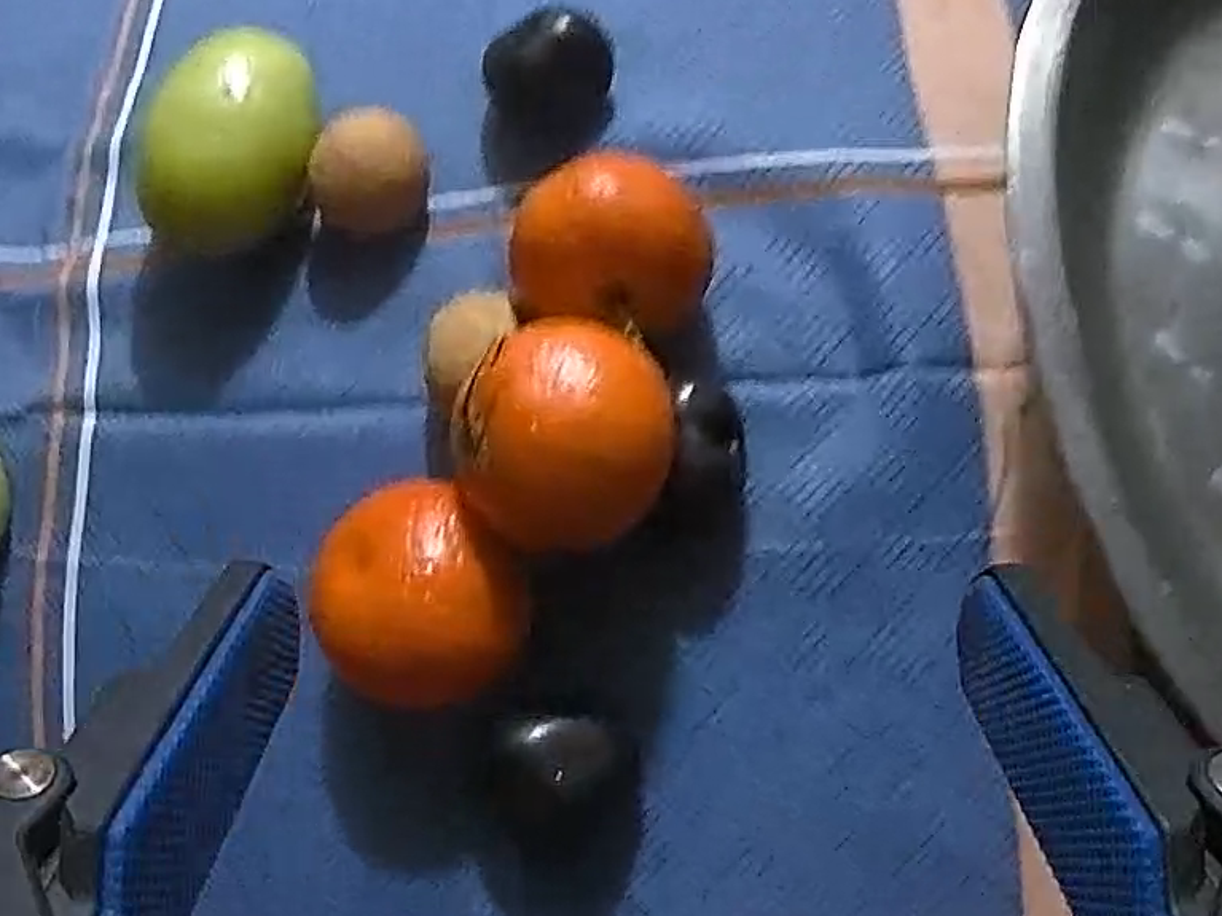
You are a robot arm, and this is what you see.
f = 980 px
* **the small brown fruit at (372, 164) physical width (centimeters):** 2.5
* **the small brown fruit at (372, 164) depth (centimeters):** 18.7
